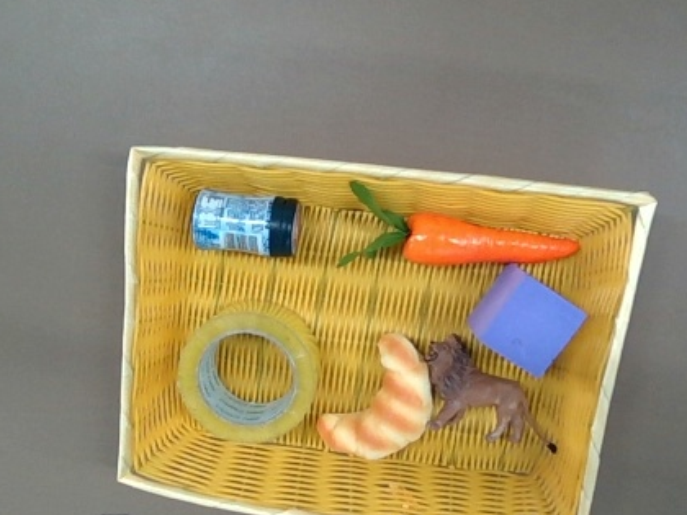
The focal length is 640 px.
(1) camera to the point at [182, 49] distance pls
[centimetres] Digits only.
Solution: 53.4
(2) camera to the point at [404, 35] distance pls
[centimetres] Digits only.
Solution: 51.8
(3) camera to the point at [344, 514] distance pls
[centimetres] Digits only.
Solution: 50.8
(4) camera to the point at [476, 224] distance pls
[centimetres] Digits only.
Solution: 52.0
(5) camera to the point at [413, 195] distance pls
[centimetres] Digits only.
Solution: 49.0
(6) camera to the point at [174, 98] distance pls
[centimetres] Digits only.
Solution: 54.0
